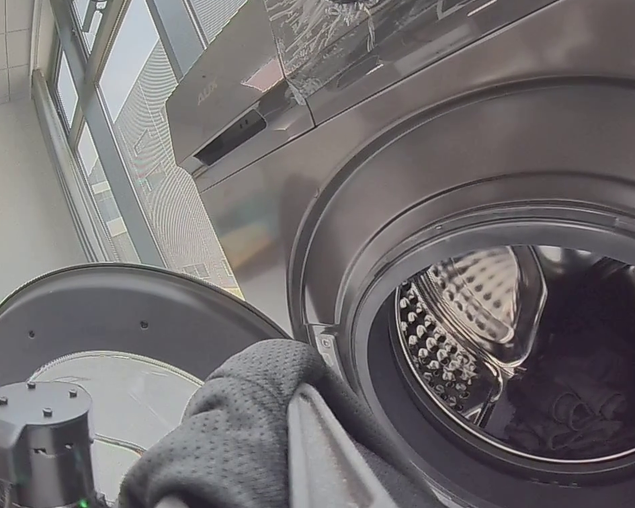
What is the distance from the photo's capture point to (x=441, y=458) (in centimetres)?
34.3

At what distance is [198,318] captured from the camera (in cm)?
30.6

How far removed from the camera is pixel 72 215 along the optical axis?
9.635ft

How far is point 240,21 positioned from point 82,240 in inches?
140.74

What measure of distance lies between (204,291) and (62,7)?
118.73 inches

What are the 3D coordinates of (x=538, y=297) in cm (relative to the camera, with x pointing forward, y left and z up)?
(46.0, -31.0, -6.8)

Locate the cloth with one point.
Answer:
[227,433]

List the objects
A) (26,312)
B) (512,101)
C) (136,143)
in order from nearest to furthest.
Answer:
1. (512,101)
2. (26,312)
3. (136,143)

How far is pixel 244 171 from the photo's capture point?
0.305 metres

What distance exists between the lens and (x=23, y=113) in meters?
2.649

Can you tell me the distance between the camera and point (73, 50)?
1.904 metres

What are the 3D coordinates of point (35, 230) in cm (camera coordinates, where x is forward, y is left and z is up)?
(275.0, 272.3, 13.9)

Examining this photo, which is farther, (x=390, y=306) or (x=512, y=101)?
(x=390, y=306)

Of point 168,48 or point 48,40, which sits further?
point 48,40

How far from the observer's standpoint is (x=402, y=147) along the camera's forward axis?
7.95 inches

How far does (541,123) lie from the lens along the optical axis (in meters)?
0.149

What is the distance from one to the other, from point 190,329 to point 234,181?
14.5cm
